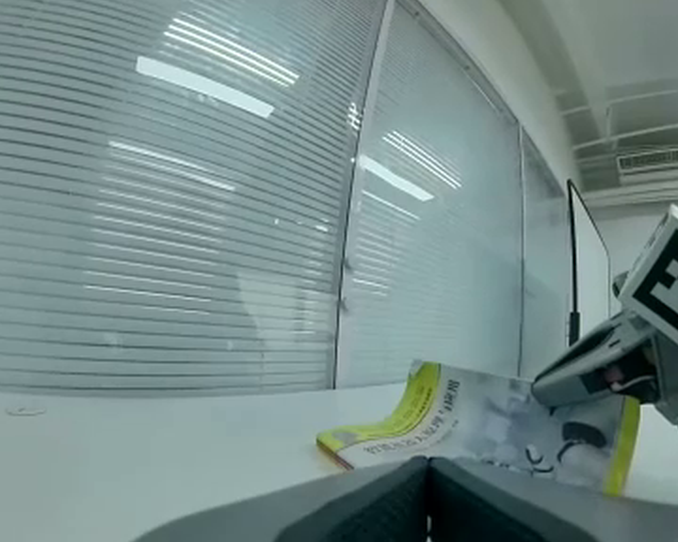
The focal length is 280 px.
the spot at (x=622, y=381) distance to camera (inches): 4.9
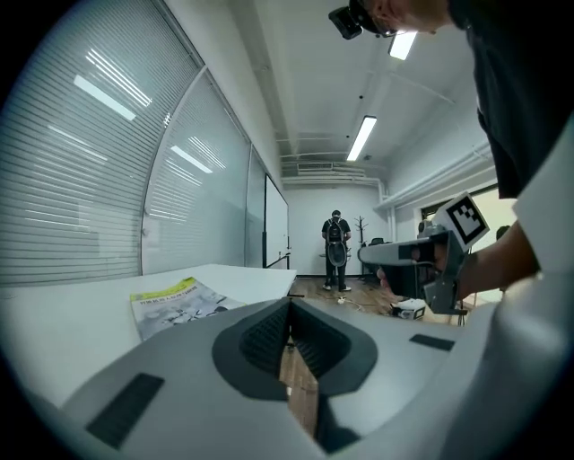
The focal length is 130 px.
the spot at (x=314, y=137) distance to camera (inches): 98.5
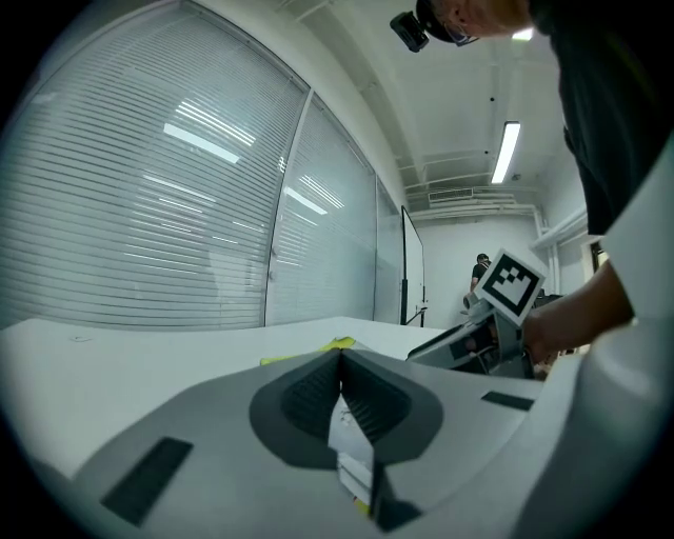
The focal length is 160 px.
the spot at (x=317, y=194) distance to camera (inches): 32.3
